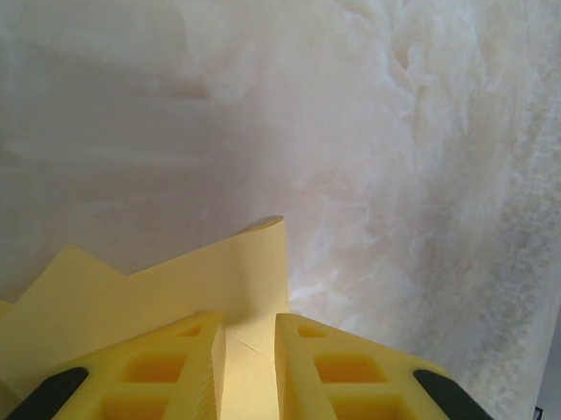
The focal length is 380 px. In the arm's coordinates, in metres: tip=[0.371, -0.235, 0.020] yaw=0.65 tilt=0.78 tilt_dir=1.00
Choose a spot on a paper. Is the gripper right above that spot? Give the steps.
Paper: at (187, 284)
Where the gripper would land: (234, 321)
Offset right in the image: about -0.014 m
Offset up in the image: about 0.014 m
Image right, in the arm's axes = (cos(yaw), sin(yaw)) = (cos(0.65), sin(0.65)) = (0.796, 0.605)
Image up, in the arm's axes = (-sin(yaw), cos(yaw)) = (-0.605, 0.796)
Move = offset right * image right + offset up * image up = -0.014 * (0.796, 0.605) + 0.014 * (-0.605, 0.796) = (-0.020, 0.003) m
New position = tip + move = (0.371, -0.235) + (-0.020, 0.003) = (0.351, -0.232) m
Distance to move = sqrt((-0.020)^2 + 0.003^2) = 0.02022 m
Lined up (within 0.02 m)? 0.02022 >= 0.02, so no
